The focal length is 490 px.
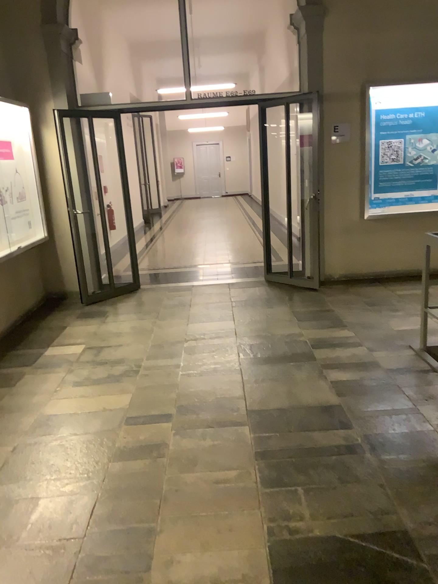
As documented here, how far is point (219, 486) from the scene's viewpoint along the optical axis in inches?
91.3

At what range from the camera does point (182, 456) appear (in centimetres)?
258

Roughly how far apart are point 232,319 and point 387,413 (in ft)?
6.84

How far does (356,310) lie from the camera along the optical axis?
477 cm

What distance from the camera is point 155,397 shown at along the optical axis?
3262 millimetres

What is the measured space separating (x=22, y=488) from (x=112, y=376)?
128 cm

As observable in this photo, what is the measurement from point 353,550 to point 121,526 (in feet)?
3.18

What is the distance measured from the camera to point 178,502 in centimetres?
222

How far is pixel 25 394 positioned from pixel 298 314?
2558 mm

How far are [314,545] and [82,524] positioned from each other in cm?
100

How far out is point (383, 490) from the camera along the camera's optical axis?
2.21 metres

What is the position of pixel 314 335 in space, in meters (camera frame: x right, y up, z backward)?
(0.84, -0.43, -4.19)

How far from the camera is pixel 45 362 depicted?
398 centimetres

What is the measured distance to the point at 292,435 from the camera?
106 inches

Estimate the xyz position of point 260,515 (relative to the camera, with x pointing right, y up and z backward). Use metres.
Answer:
(0.18, -1.00, -2.11)

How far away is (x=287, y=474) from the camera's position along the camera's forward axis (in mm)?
2369

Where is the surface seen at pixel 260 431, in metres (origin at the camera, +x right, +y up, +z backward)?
(0.24, -0.83, -2.77)

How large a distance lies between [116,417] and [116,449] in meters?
0.36
